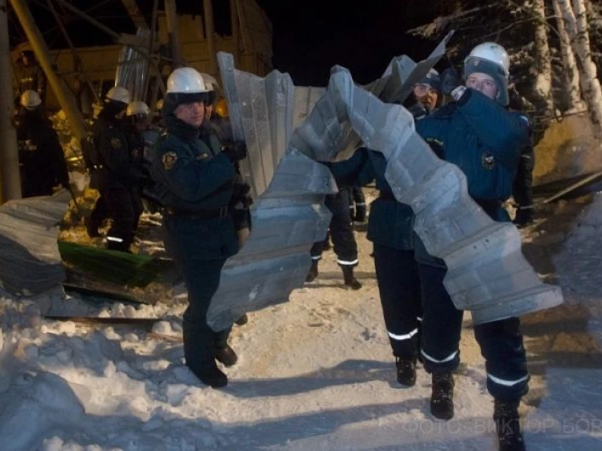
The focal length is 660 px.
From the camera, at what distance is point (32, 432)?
3376 millimetres

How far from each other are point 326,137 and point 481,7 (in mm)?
13719

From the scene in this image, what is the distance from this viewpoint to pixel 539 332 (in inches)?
202

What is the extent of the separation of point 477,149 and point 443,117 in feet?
0.90

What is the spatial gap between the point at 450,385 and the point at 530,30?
15019mm

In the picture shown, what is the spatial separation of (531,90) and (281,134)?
532 inches

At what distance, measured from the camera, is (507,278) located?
300 centimetres

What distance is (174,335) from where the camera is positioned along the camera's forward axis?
515 cm

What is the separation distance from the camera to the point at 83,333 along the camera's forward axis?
15.4ft

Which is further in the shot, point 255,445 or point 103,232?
point 103,232

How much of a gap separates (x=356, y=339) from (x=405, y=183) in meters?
2.25

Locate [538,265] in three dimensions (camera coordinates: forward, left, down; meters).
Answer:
(7.13, -2.58, 0.43)

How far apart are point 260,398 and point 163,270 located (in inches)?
117

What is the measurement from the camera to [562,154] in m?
12.1

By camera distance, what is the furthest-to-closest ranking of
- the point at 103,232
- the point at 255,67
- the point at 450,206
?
1. the point at 255,67
2. the point at 103,232
3. the point at 450,206

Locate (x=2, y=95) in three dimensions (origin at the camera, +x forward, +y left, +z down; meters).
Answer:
(7.23, 3.20, -1.39)

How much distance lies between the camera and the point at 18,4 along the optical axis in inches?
331

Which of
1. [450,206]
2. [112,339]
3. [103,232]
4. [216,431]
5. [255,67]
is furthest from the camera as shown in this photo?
[255,67]

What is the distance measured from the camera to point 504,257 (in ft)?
9.83

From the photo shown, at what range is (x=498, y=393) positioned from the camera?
11.0 feet

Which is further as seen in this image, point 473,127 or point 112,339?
point 112,339

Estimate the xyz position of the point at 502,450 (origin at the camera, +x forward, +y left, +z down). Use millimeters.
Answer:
(3319, -1018, 1136)

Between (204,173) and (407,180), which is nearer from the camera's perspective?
(407,180)
